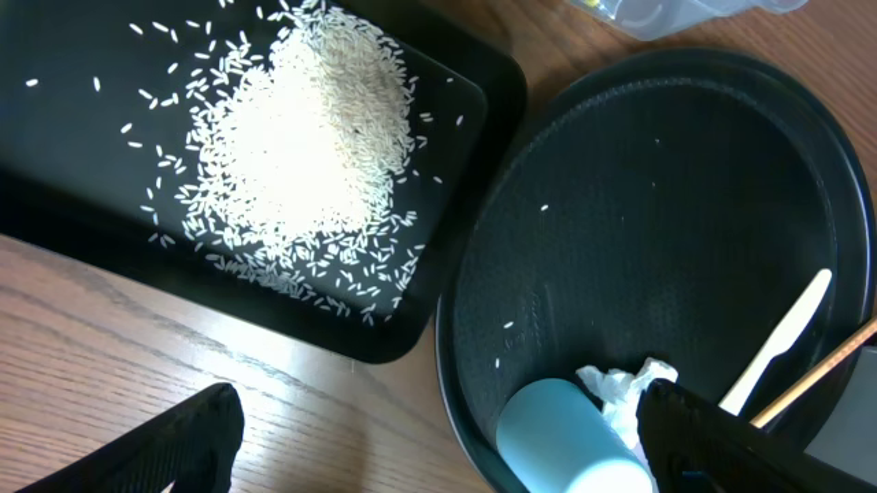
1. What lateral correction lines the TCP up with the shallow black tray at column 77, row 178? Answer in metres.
Left by 0.194 metres.
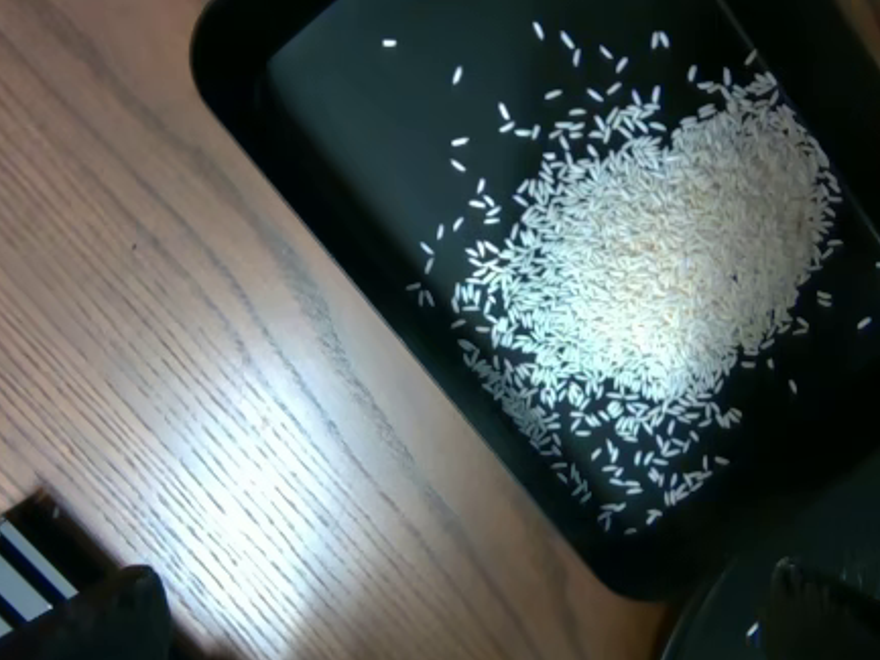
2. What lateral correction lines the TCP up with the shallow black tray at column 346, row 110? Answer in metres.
Left by 0.046 metres.
